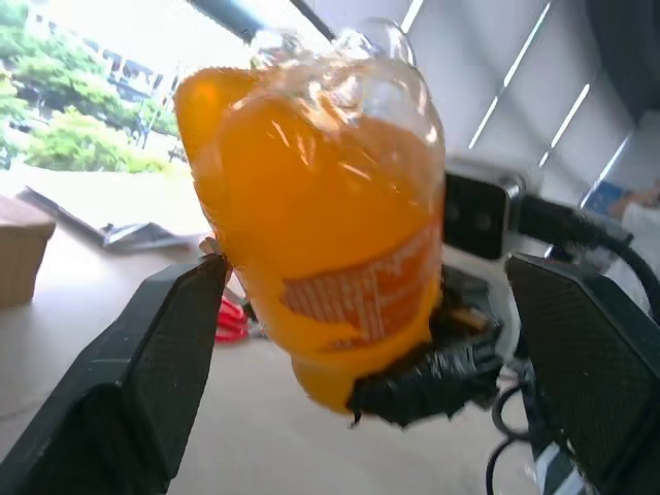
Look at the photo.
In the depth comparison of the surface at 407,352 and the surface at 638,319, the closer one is the surface at 638,319.
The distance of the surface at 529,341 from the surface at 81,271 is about 0.483 m.
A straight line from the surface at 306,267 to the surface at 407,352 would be 0.045 m long.
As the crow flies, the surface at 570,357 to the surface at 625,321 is 0.015 m.
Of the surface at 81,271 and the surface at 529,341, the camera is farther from the surface at 81,271.
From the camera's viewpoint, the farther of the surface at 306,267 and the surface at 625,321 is the surface at 306,267.
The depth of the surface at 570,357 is 0.076 m.
